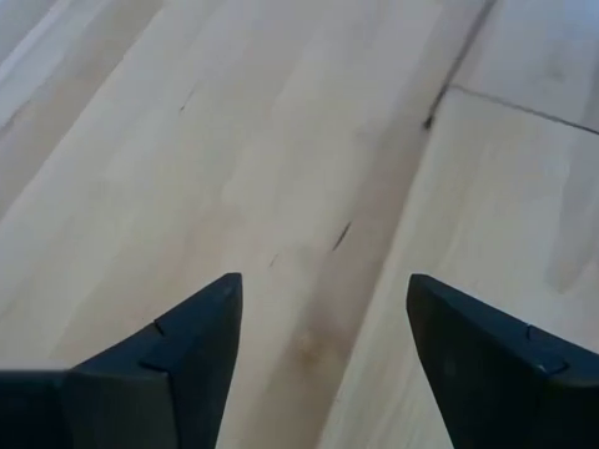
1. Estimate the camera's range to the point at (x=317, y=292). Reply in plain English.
28.7 cm or so.
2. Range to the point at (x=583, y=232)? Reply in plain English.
Its depth is about 25.7 cm.
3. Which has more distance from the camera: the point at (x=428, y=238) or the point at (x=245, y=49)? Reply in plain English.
The point at (x=245, y=49) is farther.
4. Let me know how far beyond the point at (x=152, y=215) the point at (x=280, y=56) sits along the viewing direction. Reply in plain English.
Roughly 5.0 cm.
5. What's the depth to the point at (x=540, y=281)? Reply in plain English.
Depth: 24.7 cm.
